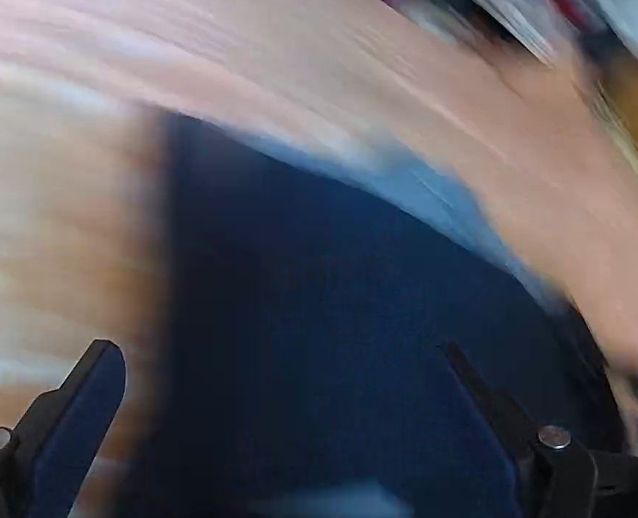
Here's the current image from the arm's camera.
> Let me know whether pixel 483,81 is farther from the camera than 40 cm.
yes
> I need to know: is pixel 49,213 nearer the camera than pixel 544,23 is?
yes
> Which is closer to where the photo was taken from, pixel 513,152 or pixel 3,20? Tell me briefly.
Pixel 3,20, it seems.
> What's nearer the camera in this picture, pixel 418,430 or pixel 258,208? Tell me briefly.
Closer: pixel 418,430
